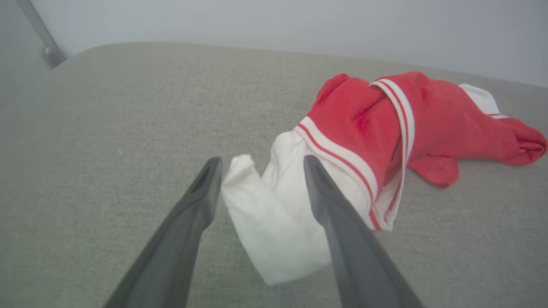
I need the actual distance from the spot at (289, 59) to the spot at (444, 213), not the on-screen one.
287 millimeters.
What's the distance to the spot at (62, 103) from the camera position?
238 millimeters.
distance from camera to the spot at (240, 39)?
530 millimeters.
ok so the spot at (111, 198) and the spot at (289, 59), which one is further away from the camera in this shot
The spot at (289, 59).
What's the distance to the spot at (424, 34) from the camera position?
505 millimeters.
